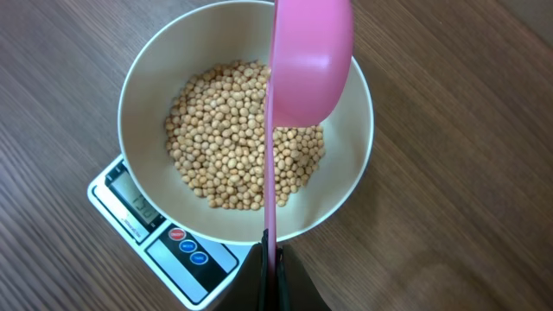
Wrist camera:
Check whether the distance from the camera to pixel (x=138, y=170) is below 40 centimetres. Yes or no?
yes
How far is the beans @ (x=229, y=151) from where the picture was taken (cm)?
21.8
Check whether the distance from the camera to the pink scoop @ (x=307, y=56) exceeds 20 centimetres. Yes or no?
no
